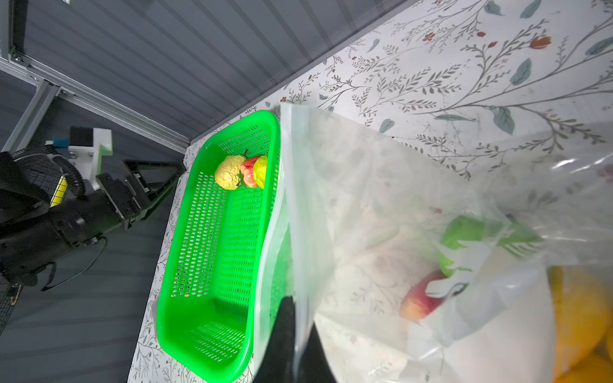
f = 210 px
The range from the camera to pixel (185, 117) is 743 millimeters.
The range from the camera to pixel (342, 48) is 453 millimeters.
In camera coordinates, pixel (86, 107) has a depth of 646 millimeters.
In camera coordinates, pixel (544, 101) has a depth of 220 millimeters.
